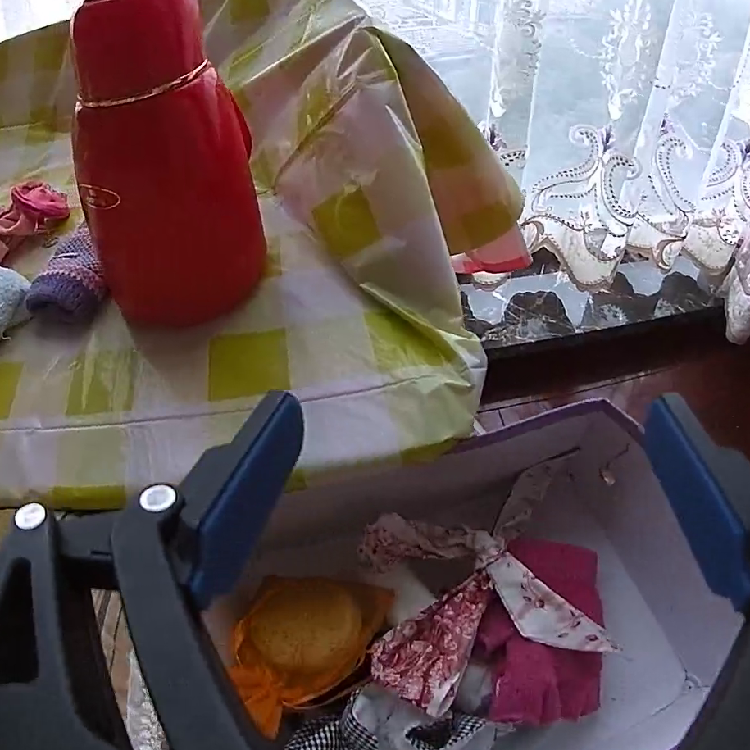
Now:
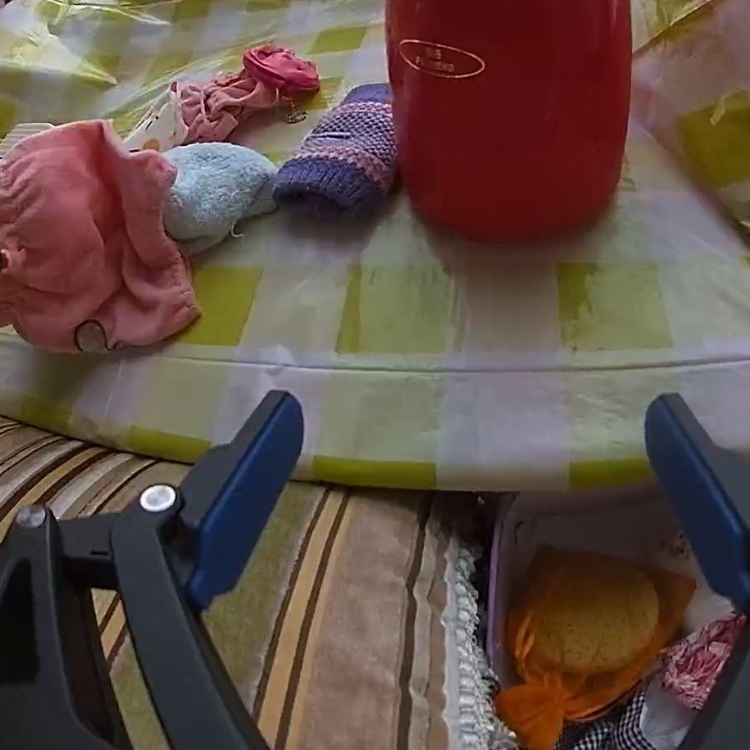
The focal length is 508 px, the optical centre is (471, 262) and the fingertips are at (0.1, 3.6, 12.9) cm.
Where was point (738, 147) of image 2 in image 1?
[353, 224]
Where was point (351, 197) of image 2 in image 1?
[73, 303]
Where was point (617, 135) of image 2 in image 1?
[252, 233]
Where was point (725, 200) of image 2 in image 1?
[347, 269]
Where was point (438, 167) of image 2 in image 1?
[122, 275]
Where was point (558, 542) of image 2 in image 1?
[284, 572]
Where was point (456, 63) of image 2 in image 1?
[105, 199]
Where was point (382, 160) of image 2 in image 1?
[95, 272]
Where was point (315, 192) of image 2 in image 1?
[50, 301]
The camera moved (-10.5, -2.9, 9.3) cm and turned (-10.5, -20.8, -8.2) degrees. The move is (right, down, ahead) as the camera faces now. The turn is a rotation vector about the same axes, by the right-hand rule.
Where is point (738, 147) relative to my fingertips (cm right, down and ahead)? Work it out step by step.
Match in image 1: (353, 224)
Lens distortion: too large to triangulate
Depth by eye ≈ 27.4 cm
Right of the camera ≈ 16.3 cm
Down from the camera ≈ -7.0 cm
From the fingertips = (right, down, depth) − fingertips = (16.3, -7.0, 27.4) − (0.1, 3.6, 12.9) = (16.2, -10.6, 14.5) cm
Between the fingers? no
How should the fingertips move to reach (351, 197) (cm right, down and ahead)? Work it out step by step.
Match in image 1: (73, 303)
Lens distortion: too large to triangulate
Depth by eye ≈ 29.0 cm
Right of the camera ≈ -7.1 cm
Down from the camera ≈ -3.8 cm
From the fingertips = (right, down, depth) − fingertips = (-7.1, -3.8, 29.0) − (0.1, 3.6, 12.9) = (-7.2, -7.4, 16.1) cm
Between the fingers? no
